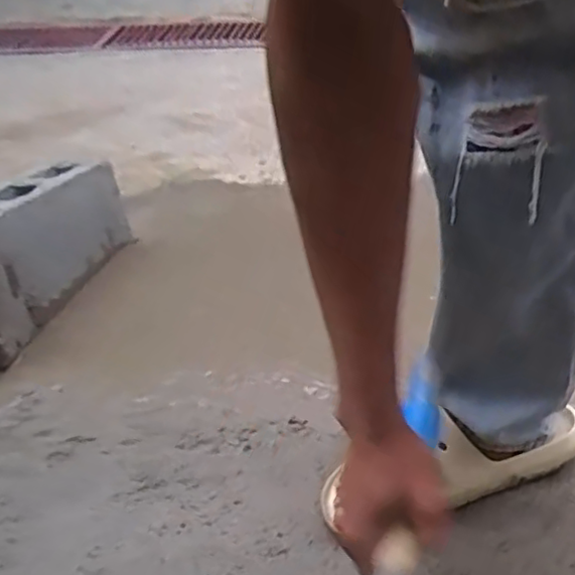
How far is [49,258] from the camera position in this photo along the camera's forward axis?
102.4 centimetres

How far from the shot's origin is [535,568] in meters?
0.487

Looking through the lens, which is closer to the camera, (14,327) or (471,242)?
(471,242)

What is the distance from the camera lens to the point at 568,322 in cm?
51.8

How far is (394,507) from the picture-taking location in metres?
0.424

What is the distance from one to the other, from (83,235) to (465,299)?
0.755 m

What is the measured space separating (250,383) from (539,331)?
1.288 feet

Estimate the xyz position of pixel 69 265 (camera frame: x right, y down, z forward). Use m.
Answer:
(-0.298, -0.015, 1.070)

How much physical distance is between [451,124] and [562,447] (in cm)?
31.9

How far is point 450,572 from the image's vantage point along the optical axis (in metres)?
0.505

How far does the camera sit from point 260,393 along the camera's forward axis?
788 mm

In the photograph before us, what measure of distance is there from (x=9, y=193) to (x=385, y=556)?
0.785 meters

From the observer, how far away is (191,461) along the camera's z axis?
27.70 inches

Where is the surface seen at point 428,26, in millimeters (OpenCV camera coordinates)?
(91, -154, 437)

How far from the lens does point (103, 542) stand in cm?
62.1

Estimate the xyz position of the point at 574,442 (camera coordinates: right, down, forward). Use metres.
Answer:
(0.273, 0.146, 0.573)

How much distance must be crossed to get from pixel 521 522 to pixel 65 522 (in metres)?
0.433

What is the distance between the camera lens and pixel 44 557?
0.616 meters

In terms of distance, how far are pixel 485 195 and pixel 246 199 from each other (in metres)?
0.948
